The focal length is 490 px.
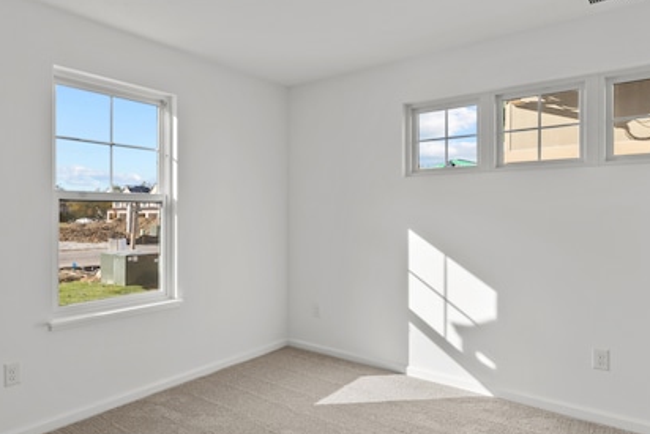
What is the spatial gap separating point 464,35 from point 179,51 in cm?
210

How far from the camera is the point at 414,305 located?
13.2 feet

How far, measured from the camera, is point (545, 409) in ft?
11.3

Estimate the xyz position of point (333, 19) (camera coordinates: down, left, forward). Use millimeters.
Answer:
(-1274, -45, 3168)

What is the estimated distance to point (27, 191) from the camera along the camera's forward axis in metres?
2.68

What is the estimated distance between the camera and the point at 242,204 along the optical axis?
426 centimetres

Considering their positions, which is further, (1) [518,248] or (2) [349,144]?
(2) [349,144]

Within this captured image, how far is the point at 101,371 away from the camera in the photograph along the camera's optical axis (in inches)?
122

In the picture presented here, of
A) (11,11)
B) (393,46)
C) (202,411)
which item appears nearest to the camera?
(11,11)

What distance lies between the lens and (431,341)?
154 inches

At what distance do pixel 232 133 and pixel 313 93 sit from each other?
0.92 m

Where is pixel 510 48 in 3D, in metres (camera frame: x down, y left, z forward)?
(-1.18, -1.28, 3.59)

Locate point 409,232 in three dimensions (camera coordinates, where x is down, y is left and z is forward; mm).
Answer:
(126, -664, 4056)

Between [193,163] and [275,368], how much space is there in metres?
1.84

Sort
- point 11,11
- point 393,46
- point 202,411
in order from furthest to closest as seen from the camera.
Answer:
1. point 393,46
2. point 202,411
3. point 11,11

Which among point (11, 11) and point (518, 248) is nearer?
point (11, 11)

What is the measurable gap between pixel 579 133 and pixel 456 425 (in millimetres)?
2046

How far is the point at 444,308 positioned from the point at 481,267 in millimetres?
438

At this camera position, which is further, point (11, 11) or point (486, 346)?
point (486, 346)

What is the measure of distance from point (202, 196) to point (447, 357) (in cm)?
228

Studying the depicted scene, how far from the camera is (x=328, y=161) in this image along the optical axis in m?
4.51

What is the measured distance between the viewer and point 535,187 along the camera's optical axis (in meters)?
3.50

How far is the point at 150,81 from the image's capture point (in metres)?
3.41
